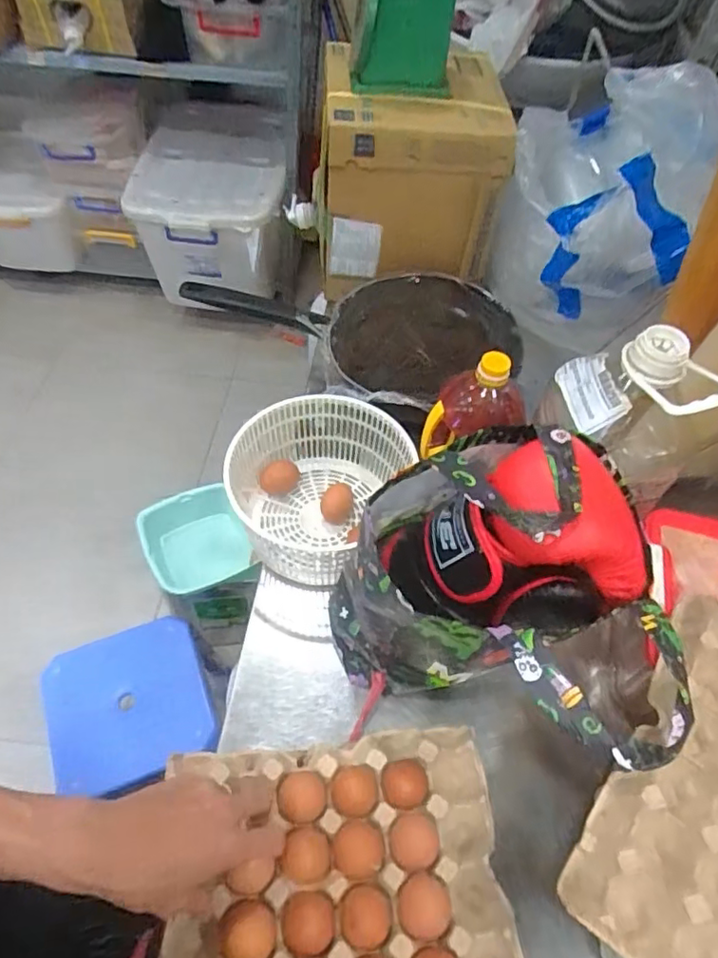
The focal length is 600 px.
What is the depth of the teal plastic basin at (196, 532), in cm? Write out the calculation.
Endpoints: (145, 558), (243, 527)
Physical size ≈ 21.4 cm
Size in pixels = √((243 − 145)² + (558 − 527)²) = 103 px
Depth = focal length × physical size / size in pixels = 600 × 21.4 / 103 = 124.7 cm
